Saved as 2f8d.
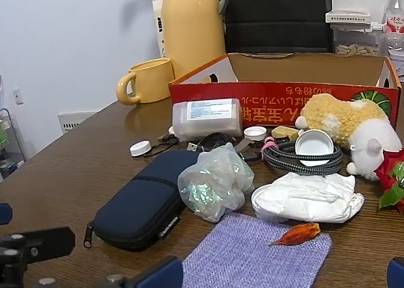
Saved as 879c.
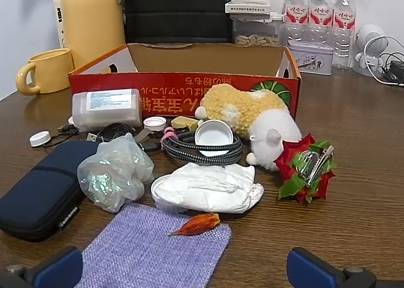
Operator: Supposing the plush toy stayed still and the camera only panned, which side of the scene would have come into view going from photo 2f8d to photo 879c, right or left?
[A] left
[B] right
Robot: B
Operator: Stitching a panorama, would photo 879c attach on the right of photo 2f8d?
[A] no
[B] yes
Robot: B
